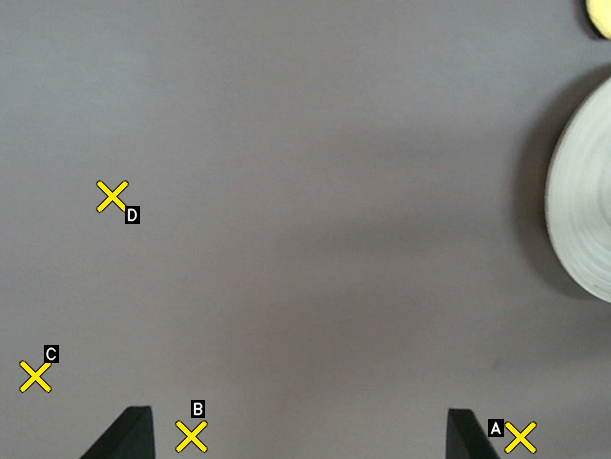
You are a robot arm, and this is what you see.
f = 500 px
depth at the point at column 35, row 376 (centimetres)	56.4
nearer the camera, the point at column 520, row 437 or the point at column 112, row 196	point at column 112, row 196
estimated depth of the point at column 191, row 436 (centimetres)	60.7
